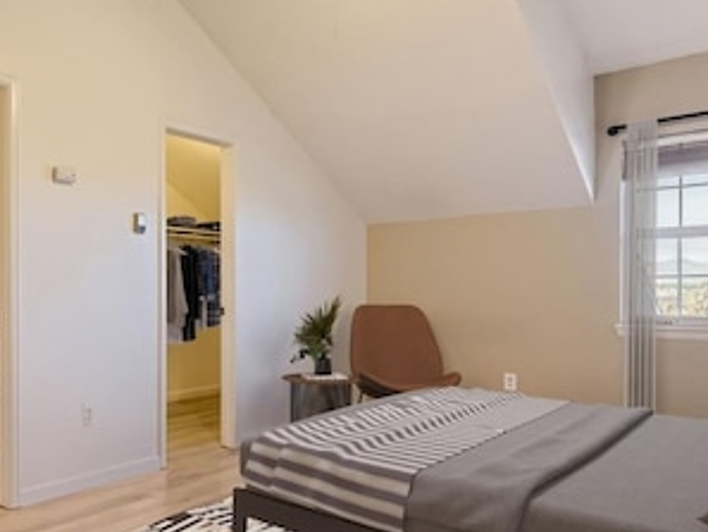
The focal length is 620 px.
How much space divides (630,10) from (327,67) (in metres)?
1.70

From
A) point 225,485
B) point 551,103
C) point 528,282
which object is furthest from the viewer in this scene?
point 528,282

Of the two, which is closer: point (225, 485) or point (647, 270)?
point (225, 485)

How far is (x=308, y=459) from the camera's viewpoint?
2.28m

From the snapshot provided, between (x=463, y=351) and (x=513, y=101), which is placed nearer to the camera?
(x=513, y=101)

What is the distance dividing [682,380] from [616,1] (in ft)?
7.57

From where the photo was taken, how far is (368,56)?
12.9 ft

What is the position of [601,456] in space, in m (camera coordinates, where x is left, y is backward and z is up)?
(-0.86, -2.55, -0.71)

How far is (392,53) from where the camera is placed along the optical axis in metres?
3.88

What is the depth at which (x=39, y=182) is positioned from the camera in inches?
116

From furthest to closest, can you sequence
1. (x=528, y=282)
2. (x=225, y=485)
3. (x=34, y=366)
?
(x=528, y=282)
(x=225, y=485)
(x=34, y=366)

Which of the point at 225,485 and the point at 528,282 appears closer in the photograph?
the point at 225,485

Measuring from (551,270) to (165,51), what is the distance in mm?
3024

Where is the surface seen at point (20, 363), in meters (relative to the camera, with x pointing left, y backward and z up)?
(1.65, -2.79, -0.48)

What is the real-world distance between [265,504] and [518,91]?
274cm

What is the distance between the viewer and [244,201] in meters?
4.28

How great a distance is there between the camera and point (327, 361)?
14.8 feet

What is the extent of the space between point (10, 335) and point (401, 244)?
11.0 ft

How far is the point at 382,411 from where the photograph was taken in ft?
10.0

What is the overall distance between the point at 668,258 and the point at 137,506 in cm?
371

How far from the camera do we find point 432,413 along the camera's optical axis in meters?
3.04

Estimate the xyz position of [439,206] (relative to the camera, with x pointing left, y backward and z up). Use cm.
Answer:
(-58, -510, 44)

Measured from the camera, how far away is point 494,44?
366 cm
